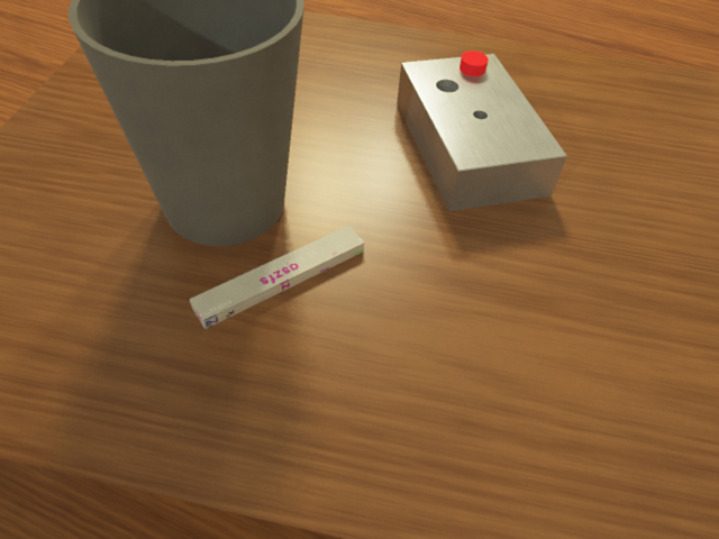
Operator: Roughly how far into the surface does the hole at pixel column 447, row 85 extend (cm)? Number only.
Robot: 0.5
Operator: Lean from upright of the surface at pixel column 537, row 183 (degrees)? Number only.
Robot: 0
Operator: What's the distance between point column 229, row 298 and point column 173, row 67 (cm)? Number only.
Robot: 10.7
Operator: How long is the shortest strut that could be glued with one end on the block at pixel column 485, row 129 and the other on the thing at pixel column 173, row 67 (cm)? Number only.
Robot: 8.2
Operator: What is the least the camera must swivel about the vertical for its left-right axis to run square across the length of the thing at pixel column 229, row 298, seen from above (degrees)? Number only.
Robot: 52
